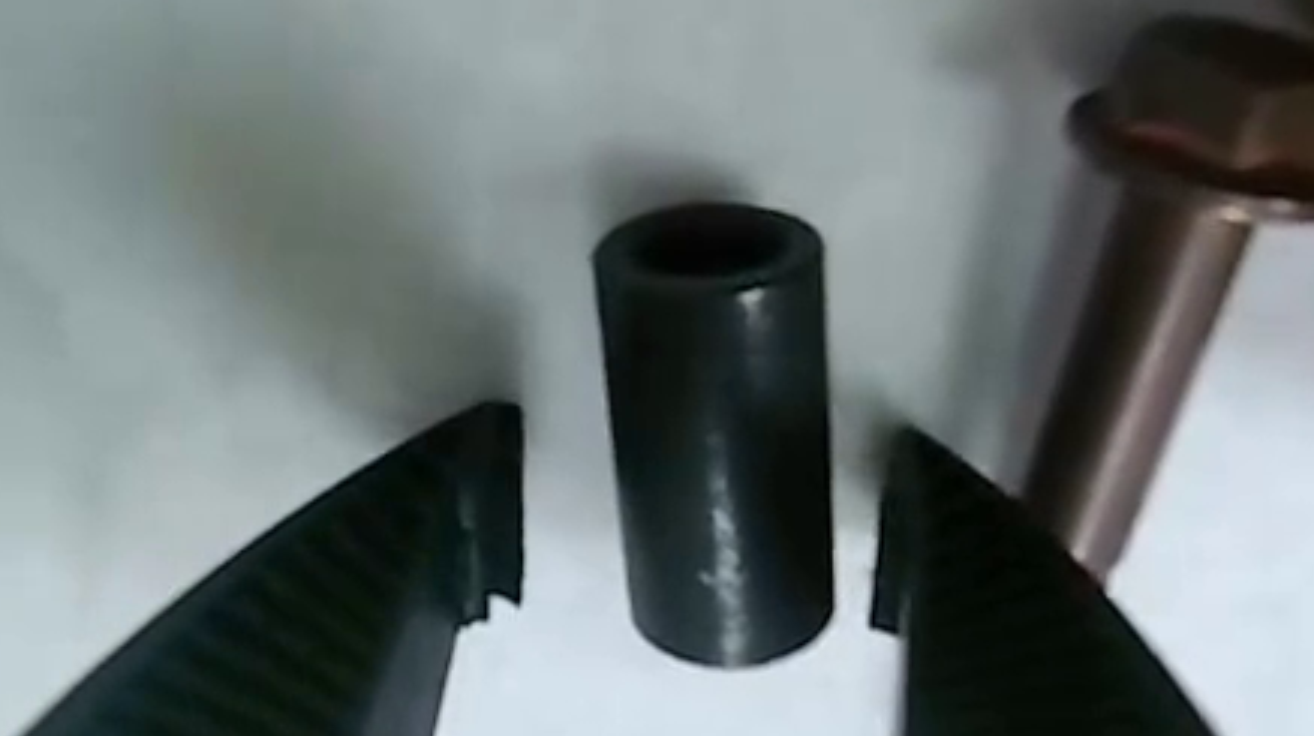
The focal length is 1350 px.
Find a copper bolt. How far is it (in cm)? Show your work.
Location: (1180, 262)
Endpoints: (1040, 415), (1295, 36)
Size in the image = √((1295 - 1040)² + (415 - 36)²) = 457 px
Real size ≈ 3.9 cm
Distance = focal length × real size / size in the image = 1350 × 3.9 / 457 = 11.5 cm
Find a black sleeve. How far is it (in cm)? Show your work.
Location: (720, 434)
Endpoints: (704, 202), (737, 667)
Size in the image = √((737 - 704)² + (667 - 202)²) = 466 px
Real size ≈ 4.1 cm
Distance = focal length × real size / size in the image = 1350 × 4.1 / 466 = 11.9 cm
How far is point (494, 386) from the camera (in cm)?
12.3
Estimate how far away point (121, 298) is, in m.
0.117
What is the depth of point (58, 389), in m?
0.120
